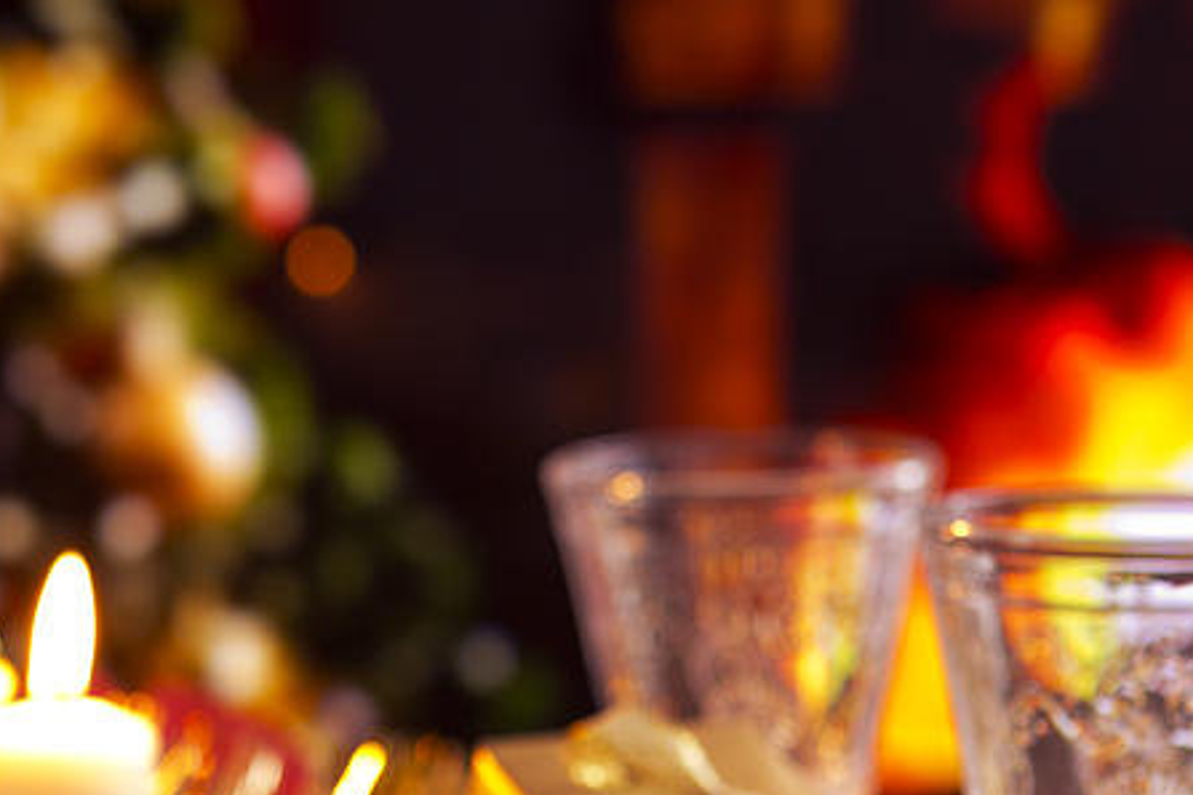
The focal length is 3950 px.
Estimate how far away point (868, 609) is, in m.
0.89
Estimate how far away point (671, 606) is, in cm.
90.5
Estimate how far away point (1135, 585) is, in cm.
74.3
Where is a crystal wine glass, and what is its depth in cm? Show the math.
Pixel: (748, 582)
Opposite edges: (561, 449), (887, 684)
Span in pixels = sqrt((887 - 561)^2 + (684 - 449)^2) = 402 px
Real span: about 9.1 cm
Distance = focal length * real span / span in pixels = 3950 * 9.1 / 402 = 89.4 cm
